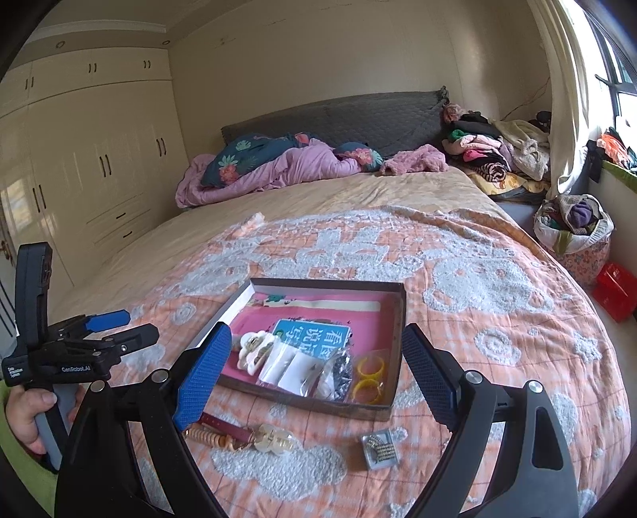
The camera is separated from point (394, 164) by 130.7 cm.
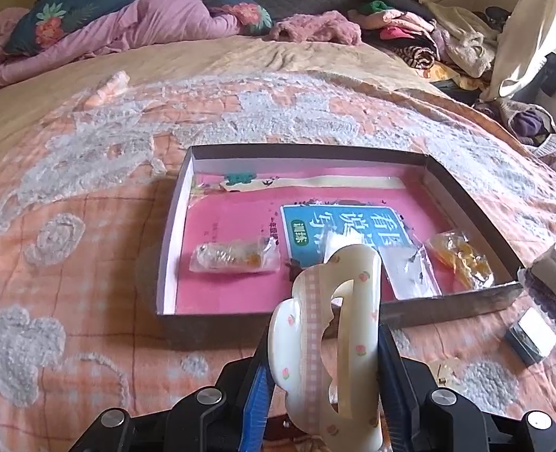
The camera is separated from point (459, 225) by 32.7 cm.
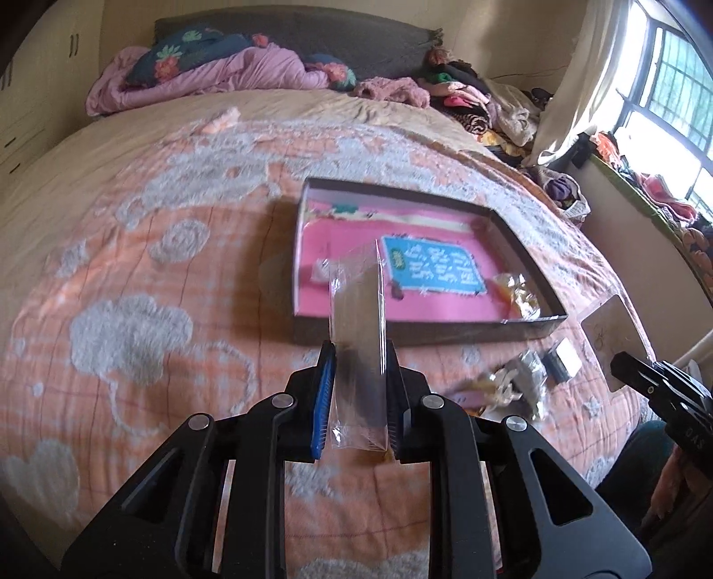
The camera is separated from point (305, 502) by 13.7 cm.
